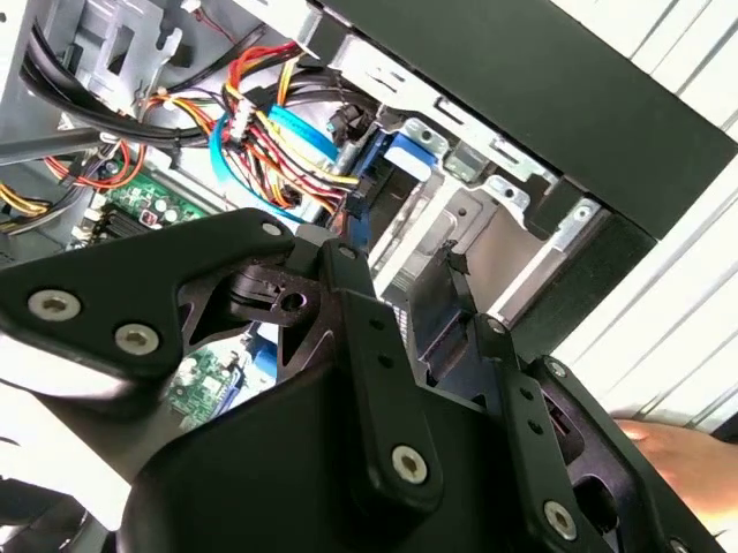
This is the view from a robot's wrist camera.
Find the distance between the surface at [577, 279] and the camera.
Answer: About 15.6 cm from the camera.
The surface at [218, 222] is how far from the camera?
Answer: That's 10.0 cm.
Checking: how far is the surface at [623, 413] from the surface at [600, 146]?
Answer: Roughly 31.8 cm.
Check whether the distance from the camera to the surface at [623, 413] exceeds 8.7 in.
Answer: yes
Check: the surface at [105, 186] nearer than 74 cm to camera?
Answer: yes
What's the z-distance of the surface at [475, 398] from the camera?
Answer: 10.3 cm from the camera.
